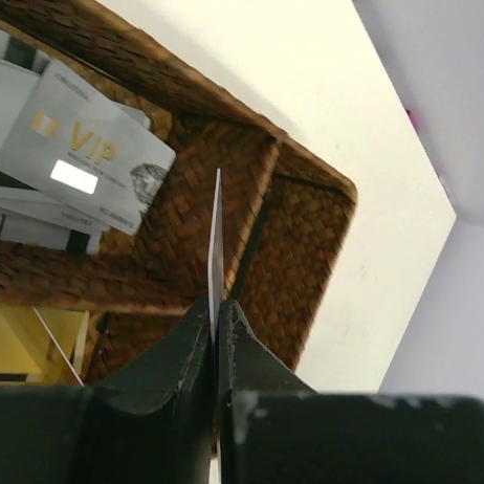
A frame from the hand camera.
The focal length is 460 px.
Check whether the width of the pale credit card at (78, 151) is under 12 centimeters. yes
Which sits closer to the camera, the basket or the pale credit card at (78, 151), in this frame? pale credit card
